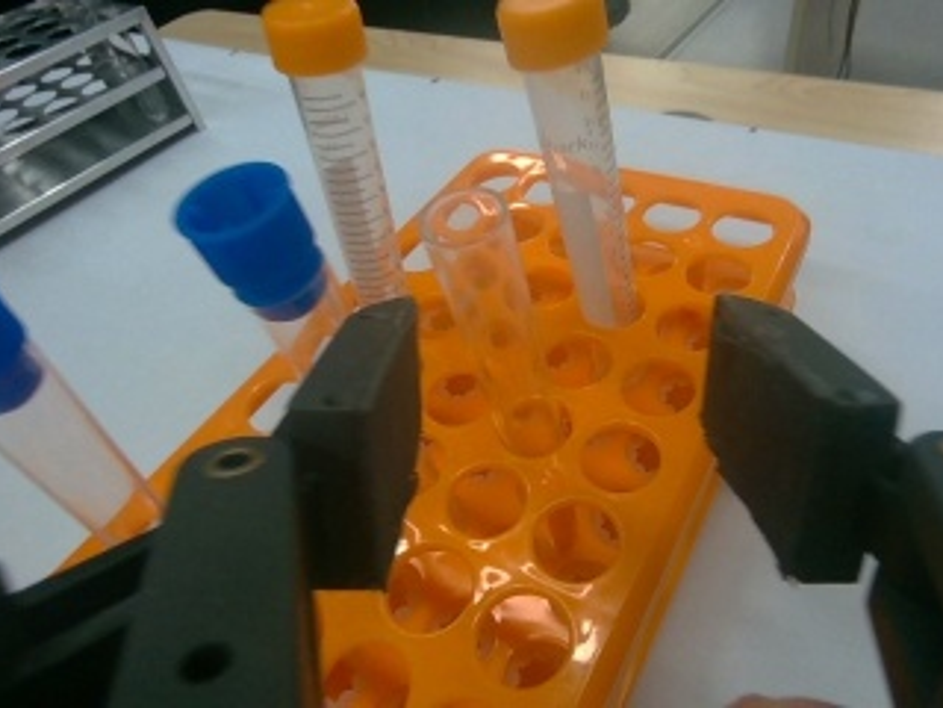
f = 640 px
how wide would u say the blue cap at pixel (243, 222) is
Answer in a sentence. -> The real width of the blue cap at pixel (243, 222) is roughly 1.4 centimetres.
